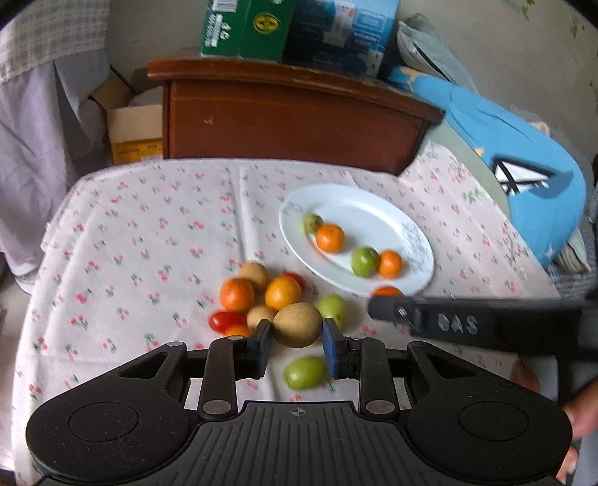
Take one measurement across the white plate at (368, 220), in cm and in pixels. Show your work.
Physical size ≈ 20.2 cm
Edge pixels: (285, 199), (428, 282)
Size in the image = √((428 − 285)² + (282 − 199)²) = 165 px
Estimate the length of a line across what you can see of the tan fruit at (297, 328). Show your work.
Physical size ≈ 2.4 cm
Edge pixels: (297, 303), (297, 347)
Size in the image = 347 − 303 = 44 px
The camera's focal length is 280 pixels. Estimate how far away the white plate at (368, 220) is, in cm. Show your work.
Distance from the camera = focal length × physical size ÷ size in the image = 280 × 20.2 ÷ 165 = 34.3 cm
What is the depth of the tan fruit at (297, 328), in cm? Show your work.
Distance from the camera = focal length × physical size ÷ size in the image = 280 × 2.4 ÷ 44 = 15.3 cm
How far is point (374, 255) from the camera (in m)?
0.281
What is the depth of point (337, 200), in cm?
38.9
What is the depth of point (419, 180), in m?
0.474
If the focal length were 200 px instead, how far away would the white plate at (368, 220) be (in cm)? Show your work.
Distance from the camera = focal length × physical size ÷ size in the image = 200 × 20.2 ÷ 165 = 24.5 cm
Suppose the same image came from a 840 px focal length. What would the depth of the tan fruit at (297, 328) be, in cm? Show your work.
Distance from the camera = focal length × physical size ÷ size in the image = 840 × 2.4 ÷ 44 = 45.8 cm
